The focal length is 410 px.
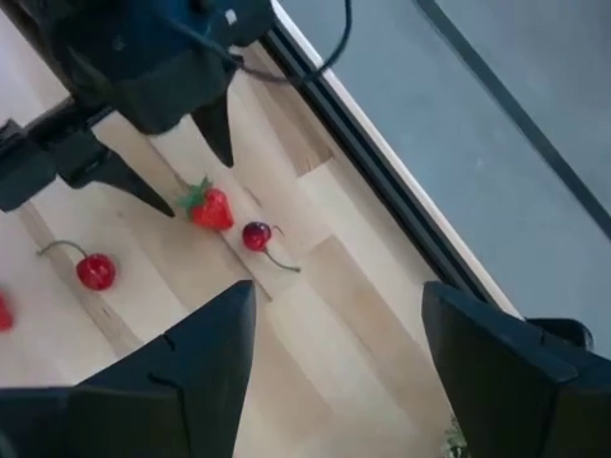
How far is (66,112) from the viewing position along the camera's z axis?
212mm

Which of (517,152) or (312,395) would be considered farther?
(517,152)

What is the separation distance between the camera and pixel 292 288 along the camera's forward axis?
1.080 feet

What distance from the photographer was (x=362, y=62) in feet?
4.918

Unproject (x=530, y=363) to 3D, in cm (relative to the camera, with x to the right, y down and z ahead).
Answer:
(3.6, 2.1, 6.5)

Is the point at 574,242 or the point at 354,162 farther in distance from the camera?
the point at 574,242

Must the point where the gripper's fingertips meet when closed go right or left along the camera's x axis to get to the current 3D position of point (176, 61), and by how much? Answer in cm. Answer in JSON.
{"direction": "left", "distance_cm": 6.4}

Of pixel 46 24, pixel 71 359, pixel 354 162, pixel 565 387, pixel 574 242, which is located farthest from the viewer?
pixel 574 242

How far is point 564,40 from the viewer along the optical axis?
1772 millimetres

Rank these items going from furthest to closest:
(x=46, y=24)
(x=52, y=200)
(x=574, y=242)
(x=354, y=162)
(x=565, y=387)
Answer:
(x=574, y=242) > (x=354, y=162) > (x=52, y=200) > (x=46, y=24) > (x=565, y=387)

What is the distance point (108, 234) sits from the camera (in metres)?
0.309

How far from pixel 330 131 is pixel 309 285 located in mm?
137

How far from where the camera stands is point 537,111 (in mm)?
1642

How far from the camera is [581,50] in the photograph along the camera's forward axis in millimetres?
1779

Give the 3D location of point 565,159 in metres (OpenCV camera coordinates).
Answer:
(1.025, -0.273, 1.613)

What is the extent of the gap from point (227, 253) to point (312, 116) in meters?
0.145

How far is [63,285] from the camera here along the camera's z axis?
0.294m

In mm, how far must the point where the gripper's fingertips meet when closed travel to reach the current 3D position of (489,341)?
40

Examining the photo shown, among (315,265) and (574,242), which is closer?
(315,265)

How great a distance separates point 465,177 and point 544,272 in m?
0.439

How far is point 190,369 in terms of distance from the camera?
0.203ft

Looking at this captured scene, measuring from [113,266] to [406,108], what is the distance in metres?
1.377

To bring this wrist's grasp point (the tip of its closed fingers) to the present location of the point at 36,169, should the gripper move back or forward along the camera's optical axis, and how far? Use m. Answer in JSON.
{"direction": "forward", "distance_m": 0.086}

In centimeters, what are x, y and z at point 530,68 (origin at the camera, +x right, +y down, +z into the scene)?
(92.7, -66.4, 169.0)

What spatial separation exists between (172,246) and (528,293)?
4.674 feet

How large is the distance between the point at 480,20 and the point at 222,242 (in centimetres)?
179.6

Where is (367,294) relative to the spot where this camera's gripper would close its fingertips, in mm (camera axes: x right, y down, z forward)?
(39, 35, 233)
